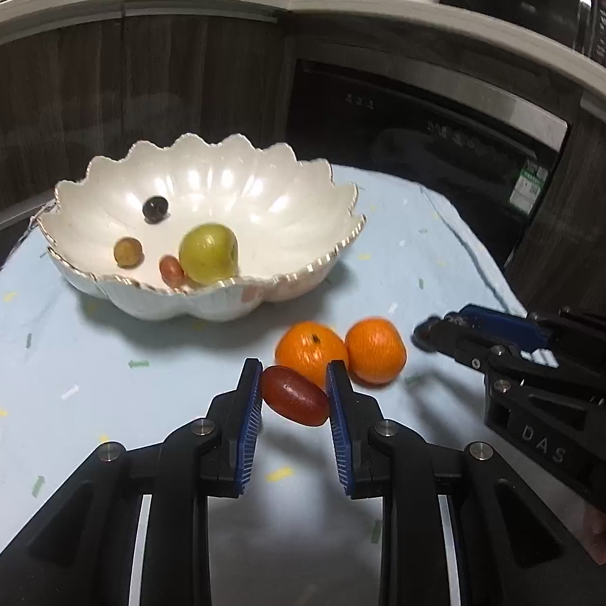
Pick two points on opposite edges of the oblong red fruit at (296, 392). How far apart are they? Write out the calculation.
True size: about 1.7 cm
Edge pixels: (281, 416), (306, 378)
Apparent size = sqrt((306 - 281)^2 + (416 - 378)^2) = 45 px
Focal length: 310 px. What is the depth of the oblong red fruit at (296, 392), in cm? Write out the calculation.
Distance from the camera = focal length * true size / apparent size = 310 * 1.7 / 45 = 11.7 cm
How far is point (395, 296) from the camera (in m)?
0.27
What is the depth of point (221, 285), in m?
0.16
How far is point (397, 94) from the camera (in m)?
0.47
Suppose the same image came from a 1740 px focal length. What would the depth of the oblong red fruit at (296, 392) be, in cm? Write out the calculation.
Distance from the camera = focal length * true size / apparent size = 1740 * 1.7 / 45 = 65.7 cm
